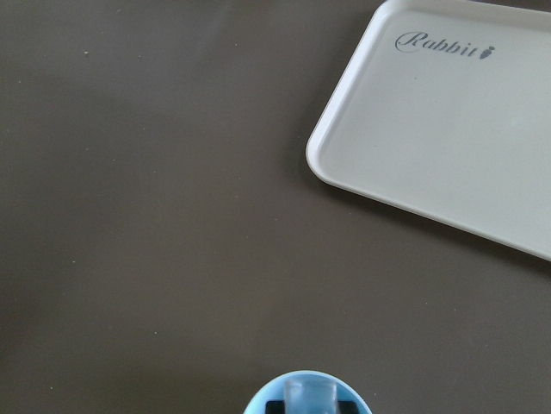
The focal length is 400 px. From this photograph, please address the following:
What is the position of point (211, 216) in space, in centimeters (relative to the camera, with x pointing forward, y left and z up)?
(36.3, 5.9, -0.9)

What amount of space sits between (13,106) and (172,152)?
244mm

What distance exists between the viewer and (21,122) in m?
0.473

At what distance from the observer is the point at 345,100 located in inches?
14.78

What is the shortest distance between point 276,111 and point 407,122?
12.4 cm

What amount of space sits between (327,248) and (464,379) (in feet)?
0.432

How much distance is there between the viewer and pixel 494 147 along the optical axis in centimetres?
32.5

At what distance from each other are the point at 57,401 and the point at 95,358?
4.5 centimetres

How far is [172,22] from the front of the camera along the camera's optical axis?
47.9 centimetres

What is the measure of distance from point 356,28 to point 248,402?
1.189 ft

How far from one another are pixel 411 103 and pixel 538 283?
0.586ft

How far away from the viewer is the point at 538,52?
0.349 m

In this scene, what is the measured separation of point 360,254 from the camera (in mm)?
318

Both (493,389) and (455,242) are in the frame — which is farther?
(455,242)

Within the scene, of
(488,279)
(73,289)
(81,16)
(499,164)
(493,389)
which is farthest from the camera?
(81,16)

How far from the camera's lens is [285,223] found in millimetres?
343

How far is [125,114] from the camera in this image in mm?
438

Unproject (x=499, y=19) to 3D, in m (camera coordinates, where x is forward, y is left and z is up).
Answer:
(0.368, -0.207, 0.173)

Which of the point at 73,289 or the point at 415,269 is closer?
the point at 415,269

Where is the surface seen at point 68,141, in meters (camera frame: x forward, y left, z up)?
(0.442, 0.231, 0.071)

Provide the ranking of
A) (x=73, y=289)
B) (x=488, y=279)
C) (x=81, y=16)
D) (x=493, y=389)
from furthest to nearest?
(x=81, y=16)
(x=73, y=289)
(x=488, y=279)
(x=493, y=389)

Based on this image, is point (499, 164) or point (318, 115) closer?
point (499, 164)

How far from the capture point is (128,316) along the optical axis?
1.126ft
